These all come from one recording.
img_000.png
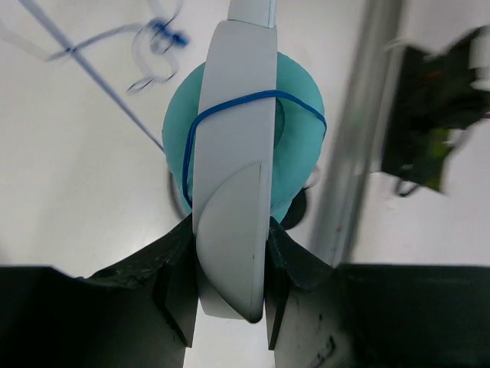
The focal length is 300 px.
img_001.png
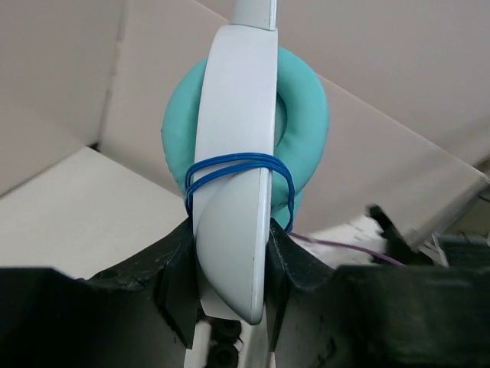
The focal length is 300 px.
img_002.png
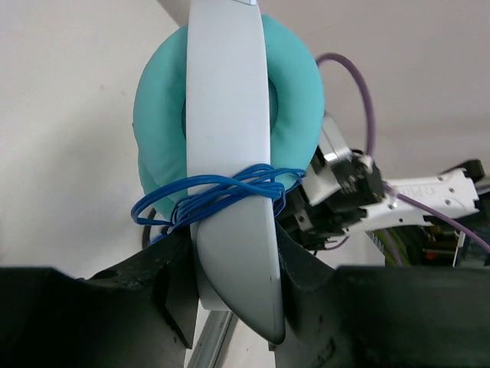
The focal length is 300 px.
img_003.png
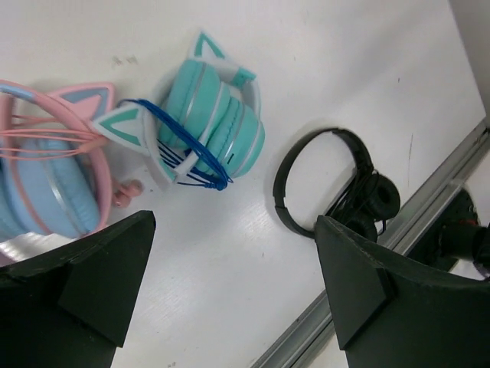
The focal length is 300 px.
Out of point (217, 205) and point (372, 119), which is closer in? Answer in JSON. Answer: {"estimate": "point (217, 205)"}
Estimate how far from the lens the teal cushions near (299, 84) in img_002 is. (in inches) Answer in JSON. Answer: {"estimate_in": 4.8}
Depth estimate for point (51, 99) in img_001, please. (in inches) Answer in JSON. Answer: {"estimate_in": 26.9}
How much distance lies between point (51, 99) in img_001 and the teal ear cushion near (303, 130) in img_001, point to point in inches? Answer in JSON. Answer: {"estimate_in": 29.3}
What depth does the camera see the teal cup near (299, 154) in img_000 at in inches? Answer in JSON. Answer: {"estimate_in": 5.2}
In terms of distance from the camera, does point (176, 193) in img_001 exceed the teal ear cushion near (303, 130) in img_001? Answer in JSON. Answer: {"estimate": true}
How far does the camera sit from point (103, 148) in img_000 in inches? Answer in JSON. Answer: {"estimate_in": 14.1}
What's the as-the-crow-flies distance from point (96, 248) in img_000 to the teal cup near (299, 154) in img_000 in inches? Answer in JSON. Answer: {"estimate_in": 11.9}
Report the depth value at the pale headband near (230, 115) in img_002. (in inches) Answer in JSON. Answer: {"estimate_in": 4.0}
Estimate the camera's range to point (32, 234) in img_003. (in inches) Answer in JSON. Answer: {"estimate_in": 10.7}
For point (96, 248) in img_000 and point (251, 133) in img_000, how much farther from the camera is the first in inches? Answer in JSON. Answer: {"estimate_in": 9.5}
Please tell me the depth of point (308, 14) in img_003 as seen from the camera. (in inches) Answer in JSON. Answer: {"estimate_in": 15.9}
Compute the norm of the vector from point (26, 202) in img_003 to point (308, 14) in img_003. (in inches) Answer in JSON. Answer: {"estimate_in": 15.5}
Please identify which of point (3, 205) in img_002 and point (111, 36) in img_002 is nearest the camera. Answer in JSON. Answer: {"estimate": "point (3, 205) in img_002"}
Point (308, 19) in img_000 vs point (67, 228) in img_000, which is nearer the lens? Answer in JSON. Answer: {"estimate": "point (67, 228) in img_000"}
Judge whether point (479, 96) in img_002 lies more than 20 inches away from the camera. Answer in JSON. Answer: {"estimate": true}
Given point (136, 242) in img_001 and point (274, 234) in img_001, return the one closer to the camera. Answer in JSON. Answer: {"estimate": "point (274, 234) in img_001"}
